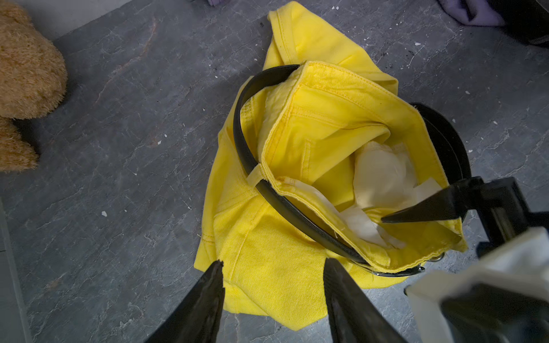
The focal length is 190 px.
### How far does the hand need to go straight ahead to be even with the black leather belt located at (x=275, y=75)? Tell me briefly.
196 mm.

### Estimate the left/right move needed to align the gripper with the black leather belt located at (x=275, y=75). Tell me briefly.
2 mm to the right, roughly.

### For the black leather belt located at (x=275, y=75), give the up-or-down offset from the gripper's boresight in the wrist image. Answer in a sentence.
Nudge it 72 mm up.

